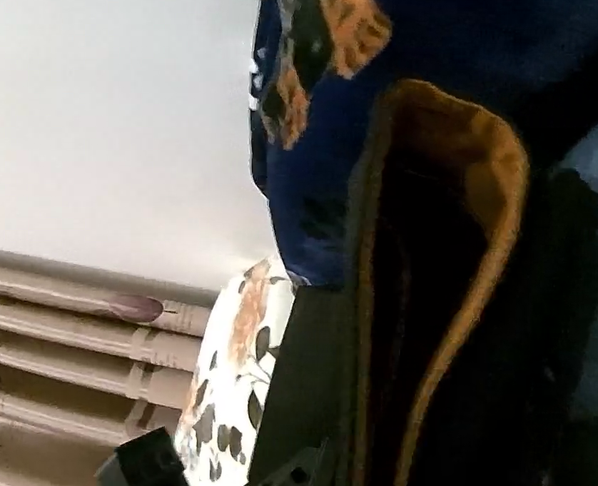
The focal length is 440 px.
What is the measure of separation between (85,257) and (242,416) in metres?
0.656

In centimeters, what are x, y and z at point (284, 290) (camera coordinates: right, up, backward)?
(-2.2, -7.0, -65.6)

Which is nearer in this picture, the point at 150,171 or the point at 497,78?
the point at 497,78

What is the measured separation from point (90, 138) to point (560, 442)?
679 millimetres

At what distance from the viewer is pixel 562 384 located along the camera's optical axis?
0.402 feet

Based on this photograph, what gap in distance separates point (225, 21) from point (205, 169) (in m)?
0.273

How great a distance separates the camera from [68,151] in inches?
25.22

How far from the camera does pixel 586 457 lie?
100mm

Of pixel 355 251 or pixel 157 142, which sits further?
pixel 157 142

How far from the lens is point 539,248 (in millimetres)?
89

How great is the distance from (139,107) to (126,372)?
27.23 inches

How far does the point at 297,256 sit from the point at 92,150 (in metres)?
0.437

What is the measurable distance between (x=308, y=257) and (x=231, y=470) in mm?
422

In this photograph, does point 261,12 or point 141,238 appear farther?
point 141,238

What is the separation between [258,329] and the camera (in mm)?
660

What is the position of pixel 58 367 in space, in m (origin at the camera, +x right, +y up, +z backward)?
(-0.614, -0.266, -0.948)

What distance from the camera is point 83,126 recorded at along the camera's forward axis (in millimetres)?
583

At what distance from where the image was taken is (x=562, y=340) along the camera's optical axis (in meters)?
0.130

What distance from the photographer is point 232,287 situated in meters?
0.883

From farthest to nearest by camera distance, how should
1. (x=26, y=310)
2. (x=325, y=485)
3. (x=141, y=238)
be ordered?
(x=26, y=310), (x=141, y=238), (x=325, y=485)

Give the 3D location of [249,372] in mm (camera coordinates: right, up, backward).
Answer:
(-79, -191, -644)

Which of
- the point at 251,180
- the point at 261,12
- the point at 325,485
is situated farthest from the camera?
the point at 251,180

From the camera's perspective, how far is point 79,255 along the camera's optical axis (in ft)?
3.371
